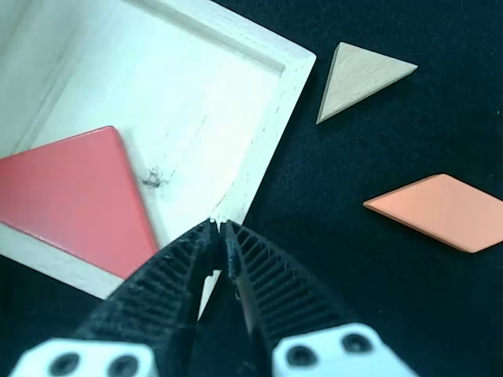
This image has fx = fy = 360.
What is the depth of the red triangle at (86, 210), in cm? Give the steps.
Physical size: about 4.8 cm
Endpoints: (20, 231), (139, 194)
Apparent size = sqrt((139 - 20)^2 + (231 - 194)^2) = 125 px
Distance from the camera = focal length * physical size / apparent size = 360 * 4.8 / 125 = 13.8 cm
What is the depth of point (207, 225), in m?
0.130
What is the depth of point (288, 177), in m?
0.153
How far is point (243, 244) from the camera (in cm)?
12.1
